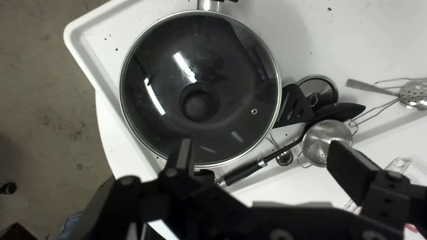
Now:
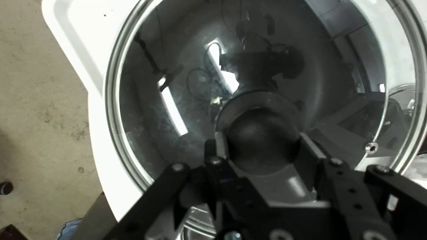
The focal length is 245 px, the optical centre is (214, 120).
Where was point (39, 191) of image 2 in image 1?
[41, 189]
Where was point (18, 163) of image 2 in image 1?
[20, 164]
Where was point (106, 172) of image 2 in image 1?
[111, 152]
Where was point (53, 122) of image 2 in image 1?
[52, 124]
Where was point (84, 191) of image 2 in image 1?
[84, 186]
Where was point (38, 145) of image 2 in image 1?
[38, 146]
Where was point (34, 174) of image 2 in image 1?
[36, 174]
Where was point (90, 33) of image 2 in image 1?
[96, 51]
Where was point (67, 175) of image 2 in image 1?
[67, 172]
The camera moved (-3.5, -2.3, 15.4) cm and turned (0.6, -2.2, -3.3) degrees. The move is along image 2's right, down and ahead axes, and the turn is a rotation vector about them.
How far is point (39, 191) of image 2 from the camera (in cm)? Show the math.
In image 1: (41, 189)
Lens distortion: small
Without the rotation = (41, 189) rotated by (-0.6, 2.2, 3.3) degrees = (51, 180)
Shift in x = 51 - 39 = 12 px
Pixels from centre = 51 - 214 = -163 px
Depth = (focal length · move right - pixels from centre · move ahead) / shift = (245 · (-3.5) - (-163) · 15.4) / 12 = (-857.5 - (-2510.2)) / 12 = 1652.7 / 12 = 137.7 cm
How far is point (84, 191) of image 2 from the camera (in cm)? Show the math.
In image 1: (84, 186)
Lens distortion: small
Without the rotation = (84, 186) rotated by (-0.6, 2.2, 3.3) degrees = (92, 180)
Shift in y = 180 - 191 = -11 px
Pixels from centre = 180 - 120 = 60 px
Depth = (focal length · move down - pixels from centre · move ahead) / shift = (245 · (-2.3) - 60 · 15.4) / (-11) = (-563.5 - 924) / (-11) = -1487.5 / (-11) = 135.2 cm
